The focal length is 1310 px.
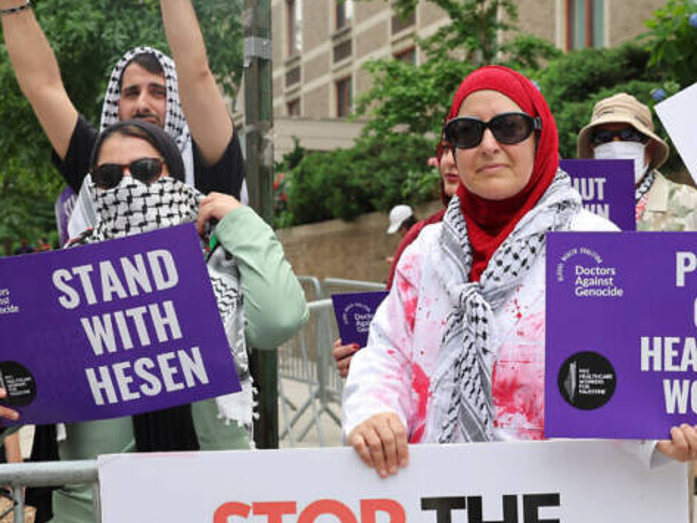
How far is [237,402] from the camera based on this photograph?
3354 mm

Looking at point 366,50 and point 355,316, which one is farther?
point 366,50

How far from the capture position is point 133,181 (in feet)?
11.3

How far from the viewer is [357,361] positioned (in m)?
2.99

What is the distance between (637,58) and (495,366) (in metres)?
17.7

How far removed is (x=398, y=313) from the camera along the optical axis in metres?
3.04

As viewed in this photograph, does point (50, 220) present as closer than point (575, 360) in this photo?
No

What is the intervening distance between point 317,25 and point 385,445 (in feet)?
132

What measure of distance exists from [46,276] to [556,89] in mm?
16869

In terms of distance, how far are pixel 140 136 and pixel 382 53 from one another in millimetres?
32879

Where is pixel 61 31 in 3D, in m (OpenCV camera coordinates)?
(-2.76, -2.22, 13.25)

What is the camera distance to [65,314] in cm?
314

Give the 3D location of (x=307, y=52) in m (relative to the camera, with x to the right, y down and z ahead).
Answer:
(-1.28, -6.71, 42.90)

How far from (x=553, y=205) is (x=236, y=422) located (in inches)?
40.6

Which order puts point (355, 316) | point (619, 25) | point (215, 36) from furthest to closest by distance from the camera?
1. point (619, 25)
2. point (215, 36)
3. point (355, 316)

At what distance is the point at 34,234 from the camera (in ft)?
59.2

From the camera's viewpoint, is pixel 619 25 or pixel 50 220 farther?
pixel 619 25

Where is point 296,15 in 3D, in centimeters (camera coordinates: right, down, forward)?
(-167, -819, 4457)

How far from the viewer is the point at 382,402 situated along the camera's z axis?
2860 millimetres

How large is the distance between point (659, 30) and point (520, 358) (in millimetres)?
11067

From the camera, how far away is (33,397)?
318cm

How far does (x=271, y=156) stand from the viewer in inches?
215

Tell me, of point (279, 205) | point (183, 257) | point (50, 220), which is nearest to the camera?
point (183, 257)
